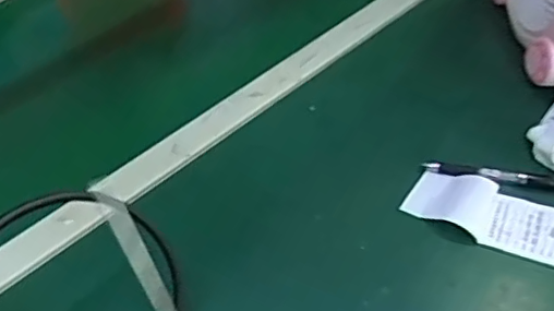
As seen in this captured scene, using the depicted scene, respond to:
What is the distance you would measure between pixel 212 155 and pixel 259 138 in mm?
52

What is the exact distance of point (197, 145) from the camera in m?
0.69

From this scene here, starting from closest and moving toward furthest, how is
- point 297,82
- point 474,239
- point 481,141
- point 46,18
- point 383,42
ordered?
point 474,239, point 481,141, point 297,82, point 383,42, point 46,18

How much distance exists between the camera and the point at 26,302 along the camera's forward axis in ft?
2.08

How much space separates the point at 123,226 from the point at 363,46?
51.3 cm

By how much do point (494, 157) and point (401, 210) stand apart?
0.12m

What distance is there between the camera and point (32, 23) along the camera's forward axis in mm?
1260

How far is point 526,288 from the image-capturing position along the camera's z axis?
0.57m

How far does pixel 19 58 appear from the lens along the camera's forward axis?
1331 mm

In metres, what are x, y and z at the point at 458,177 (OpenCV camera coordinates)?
(0.174, 0.021, 0.645)

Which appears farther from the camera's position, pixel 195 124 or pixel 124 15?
pixel 124 15

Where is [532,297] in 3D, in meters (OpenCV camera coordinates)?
(0.218, 0.121, 0.572)

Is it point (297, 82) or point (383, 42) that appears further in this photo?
point (383, 42)

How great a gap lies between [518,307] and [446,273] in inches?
2.56

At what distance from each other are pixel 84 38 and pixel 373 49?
2.266 ft

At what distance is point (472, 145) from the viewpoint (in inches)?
26.59

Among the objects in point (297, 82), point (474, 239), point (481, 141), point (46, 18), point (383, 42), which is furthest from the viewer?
point (46, 18)

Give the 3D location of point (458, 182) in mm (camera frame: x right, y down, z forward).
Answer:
(173, 26, 642)

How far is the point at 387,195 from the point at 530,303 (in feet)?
0.52

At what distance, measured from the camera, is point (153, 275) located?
38.1 cm

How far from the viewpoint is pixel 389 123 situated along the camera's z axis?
2.244ft

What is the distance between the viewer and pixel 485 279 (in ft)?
1.89

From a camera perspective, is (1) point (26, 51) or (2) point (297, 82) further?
(1) point (26, 51)
